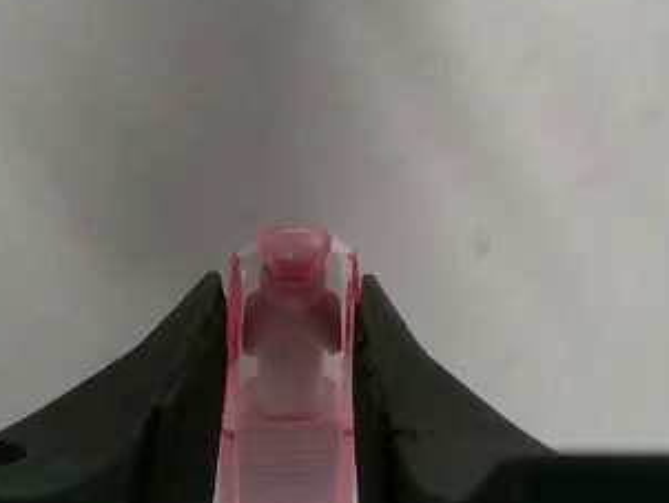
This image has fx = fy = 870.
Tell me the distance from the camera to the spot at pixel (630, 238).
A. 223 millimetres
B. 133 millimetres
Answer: A. 223 millimetres
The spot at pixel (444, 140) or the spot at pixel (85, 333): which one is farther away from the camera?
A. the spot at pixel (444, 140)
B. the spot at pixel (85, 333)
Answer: B. the spot at pixel (85, 333)
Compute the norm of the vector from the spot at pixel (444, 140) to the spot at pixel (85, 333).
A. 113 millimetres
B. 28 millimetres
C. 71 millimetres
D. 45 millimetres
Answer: A. 113 millimetres
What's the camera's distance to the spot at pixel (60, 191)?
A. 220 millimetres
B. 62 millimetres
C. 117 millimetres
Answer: A. 220 millimetres
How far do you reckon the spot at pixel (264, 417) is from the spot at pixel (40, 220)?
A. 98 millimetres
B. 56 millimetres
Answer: A. 98 millimetres
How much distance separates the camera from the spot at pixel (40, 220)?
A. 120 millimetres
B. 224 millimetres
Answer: B. 224 millimetres
